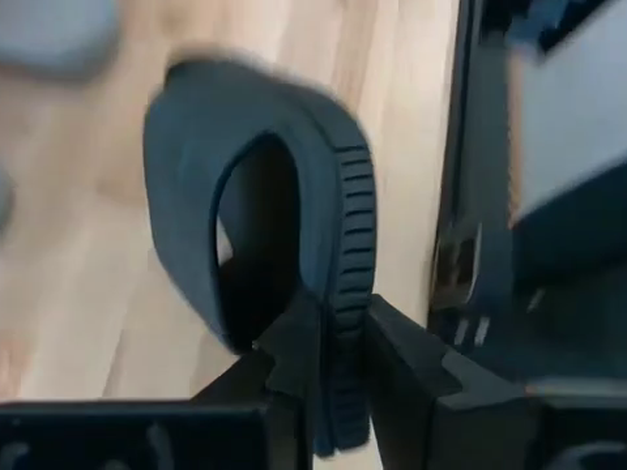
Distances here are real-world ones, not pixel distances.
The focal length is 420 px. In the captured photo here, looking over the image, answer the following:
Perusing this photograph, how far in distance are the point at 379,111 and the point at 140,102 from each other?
0.162 m

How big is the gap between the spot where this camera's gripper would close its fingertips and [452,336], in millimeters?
125

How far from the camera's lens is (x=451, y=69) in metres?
0.324

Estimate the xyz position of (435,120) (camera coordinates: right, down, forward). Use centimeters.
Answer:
(8.8, -8.3, 30.9)

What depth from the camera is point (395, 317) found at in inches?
3.60

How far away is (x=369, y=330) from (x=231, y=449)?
0.056m

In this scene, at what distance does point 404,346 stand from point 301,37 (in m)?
0.283

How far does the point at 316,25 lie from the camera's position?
0.312 m

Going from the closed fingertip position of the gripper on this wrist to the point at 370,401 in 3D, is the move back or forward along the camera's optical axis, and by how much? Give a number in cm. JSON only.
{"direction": "back", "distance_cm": 2.1}

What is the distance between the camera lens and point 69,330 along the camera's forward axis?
227 millimetres

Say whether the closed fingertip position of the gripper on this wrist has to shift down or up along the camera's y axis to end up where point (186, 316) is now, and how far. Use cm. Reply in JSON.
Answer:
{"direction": "down", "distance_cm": 2.7}

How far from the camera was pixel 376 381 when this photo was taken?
0.084 metres

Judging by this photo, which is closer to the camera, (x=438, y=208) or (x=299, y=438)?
(x=299, y=438)

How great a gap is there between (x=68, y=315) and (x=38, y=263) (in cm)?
3.5

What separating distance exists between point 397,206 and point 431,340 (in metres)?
0.213

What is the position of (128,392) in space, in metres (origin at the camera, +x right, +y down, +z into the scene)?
(-0.101, 0.086, 0.226)

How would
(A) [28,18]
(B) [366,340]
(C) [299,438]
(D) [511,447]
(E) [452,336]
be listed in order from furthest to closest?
(A) [28,18] > (E) [452,336] > (B) [366,340] > (C) [299,438] > (D) [511,447]

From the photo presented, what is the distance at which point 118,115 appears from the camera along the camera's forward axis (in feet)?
0.867

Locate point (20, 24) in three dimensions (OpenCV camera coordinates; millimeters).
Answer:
(-174, -125, 243)

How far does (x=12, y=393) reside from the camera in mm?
214

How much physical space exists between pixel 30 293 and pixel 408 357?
234 mm

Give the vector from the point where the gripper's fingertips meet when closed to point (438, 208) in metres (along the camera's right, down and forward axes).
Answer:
(0.078, -0.038, 0.181)

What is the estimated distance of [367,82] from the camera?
0.307 m

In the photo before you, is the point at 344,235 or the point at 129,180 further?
the point at 129,180

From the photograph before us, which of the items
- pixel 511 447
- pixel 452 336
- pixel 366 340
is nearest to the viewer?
pixel 511 447

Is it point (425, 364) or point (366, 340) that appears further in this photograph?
point (366, 340)

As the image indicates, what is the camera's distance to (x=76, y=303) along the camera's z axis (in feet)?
0.760
